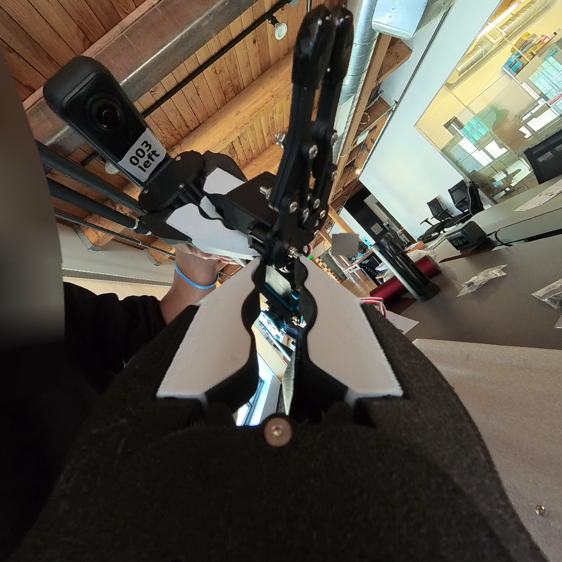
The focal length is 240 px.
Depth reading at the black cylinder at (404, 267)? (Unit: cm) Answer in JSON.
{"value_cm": 56.2}
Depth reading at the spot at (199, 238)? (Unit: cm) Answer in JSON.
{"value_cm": 17.2}
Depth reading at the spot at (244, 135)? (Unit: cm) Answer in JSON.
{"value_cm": 321.9}
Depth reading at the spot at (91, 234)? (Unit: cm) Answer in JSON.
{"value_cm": 262.2}
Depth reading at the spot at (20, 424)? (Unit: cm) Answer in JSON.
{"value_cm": 19.0}
